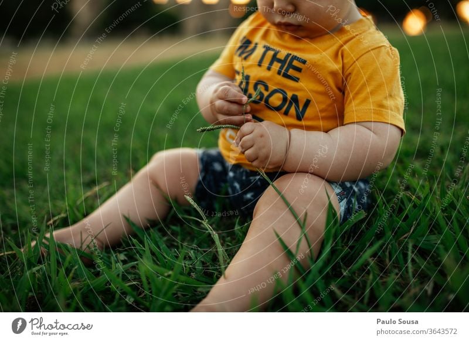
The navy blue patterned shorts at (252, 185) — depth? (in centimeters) Roughly 55.1 centimeters from the viewpoint.
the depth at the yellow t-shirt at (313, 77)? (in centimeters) I'd say 51.9 centimeters.
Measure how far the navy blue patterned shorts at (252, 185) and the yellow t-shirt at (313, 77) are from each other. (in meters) That's roughly 0.140 meters.
